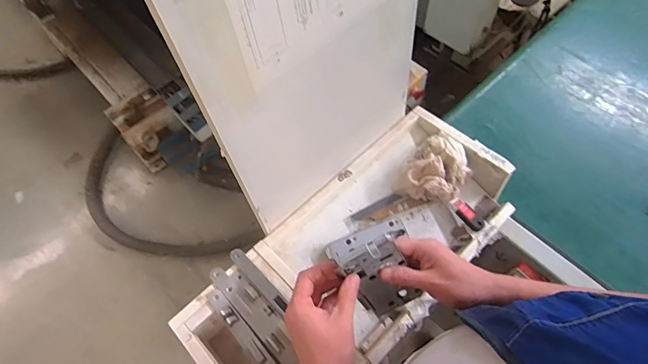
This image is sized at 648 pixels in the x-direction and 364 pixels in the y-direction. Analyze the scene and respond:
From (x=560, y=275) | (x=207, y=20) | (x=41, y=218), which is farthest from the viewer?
(x=41, y=218)

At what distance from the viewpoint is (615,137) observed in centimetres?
105.2

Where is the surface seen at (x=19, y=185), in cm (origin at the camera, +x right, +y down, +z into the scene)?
(-169.7, 1.7, 224.0)

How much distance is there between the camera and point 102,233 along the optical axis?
6.656ft

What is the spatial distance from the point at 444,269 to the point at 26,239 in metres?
2.31

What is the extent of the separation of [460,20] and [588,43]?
81.1 centimetres

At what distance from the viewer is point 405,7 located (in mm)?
549

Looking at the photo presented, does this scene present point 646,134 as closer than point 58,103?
Yes

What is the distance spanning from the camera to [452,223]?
0.72 metres

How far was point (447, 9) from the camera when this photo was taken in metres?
1.93

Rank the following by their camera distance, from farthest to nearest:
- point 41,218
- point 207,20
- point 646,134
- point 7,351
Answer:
point 41,218 → point 7,351 → point 646,134 → point 207,20

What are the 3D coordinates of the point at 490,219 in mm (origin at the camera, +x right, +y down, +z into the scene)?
(288, 65, 711)

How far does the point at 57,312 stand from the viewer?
1843 millimetres

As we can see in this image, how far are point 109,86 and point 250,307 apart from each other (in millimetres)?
1975

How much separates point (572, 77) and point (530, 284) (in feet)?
3.05

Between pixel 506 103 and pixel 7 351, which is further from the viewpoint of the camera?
pixel 7 351

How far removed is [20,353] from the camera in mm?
1751

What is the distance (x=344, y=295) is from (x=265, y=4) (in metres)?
0.32

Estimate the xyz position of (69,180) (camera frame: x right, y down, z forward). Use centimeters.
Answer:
(-138.7, -0.9, 219.6)

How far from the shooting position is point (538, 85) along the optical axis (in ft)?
3.73

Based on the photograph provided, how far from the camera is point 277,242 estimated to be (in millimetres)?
653

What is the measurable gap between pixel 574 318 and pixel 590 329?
1.7 centimetres

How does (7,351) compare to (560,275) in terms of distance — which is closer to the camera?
(560,275)
